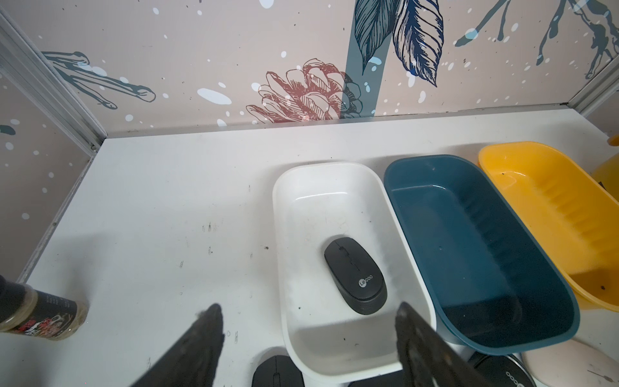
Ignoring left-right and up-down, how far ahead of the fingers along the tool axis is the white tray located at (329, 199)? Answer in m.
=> Approx. 0.266m.
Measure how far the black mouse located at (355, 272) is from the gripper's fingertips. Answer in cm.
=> 20.3cm in a straight line.
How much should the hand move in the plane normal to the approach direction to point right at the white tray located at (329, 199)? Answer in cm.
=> Move 3.8cm right and 9.7cm down.
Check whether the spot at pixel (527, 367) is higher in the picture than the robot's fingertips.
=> No.
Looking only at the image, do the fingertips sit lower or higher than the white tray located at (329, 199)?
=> The fingertips are lower in the image.
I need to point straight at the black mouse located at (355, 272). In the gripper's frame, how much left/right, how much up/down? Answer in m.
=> Move the gripper 0.062m right and 0.129m down.
